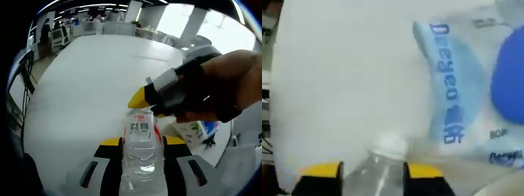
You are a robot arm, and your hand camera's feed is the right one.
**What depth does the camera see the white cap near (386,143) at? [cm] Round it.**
~15cm

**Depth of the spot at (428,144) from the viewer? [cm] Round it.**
~13cm

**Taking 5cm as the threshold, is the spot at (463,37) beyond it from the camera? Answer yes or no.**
Yes

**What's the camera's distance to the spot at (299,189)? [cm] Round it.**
~6cm

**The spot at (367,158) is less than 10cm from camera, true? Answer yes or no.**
No

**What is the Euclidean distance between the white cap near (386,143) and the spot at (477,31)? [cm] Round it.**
~13cm

